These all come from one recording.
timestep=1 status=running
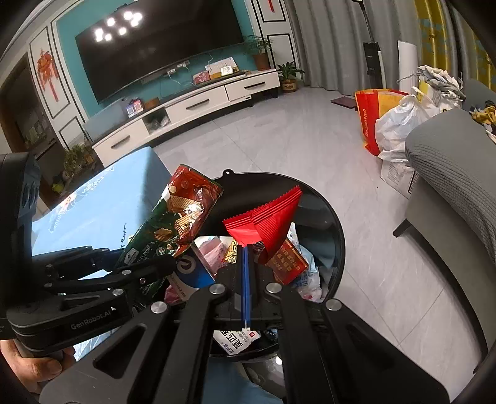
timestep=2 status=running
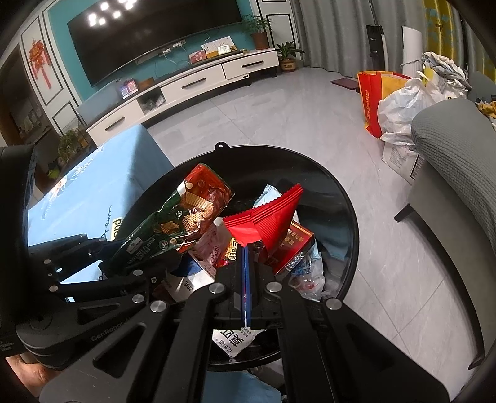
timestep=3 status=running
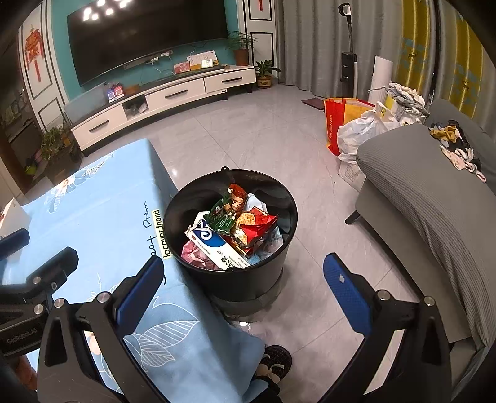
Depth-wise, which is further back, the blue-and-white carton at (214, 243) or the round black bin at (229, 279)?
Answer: the blue-and-white carton
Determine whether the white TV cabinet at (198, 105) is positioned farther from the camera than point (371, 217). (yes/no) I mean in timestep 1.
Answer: yes
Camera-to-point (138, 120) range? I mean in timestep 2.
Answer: ~145.2cm
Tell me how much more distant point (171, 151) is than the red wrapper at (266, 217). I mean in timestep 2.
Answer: ~98.8cm
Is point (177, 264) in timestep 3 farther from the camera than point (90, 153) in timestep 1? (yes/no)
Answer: no
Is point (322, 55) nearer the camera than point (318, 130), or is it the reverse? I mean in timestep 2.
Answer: point (318, 130)
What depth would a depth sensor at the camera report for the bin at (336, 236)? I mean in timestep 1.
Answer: ~15.3cm
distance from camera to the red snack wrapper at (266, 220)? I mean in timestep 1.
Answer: ~13.3cm
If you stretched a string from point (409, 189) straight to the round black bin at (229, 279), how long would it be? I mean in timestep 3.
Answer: ~48.6cm
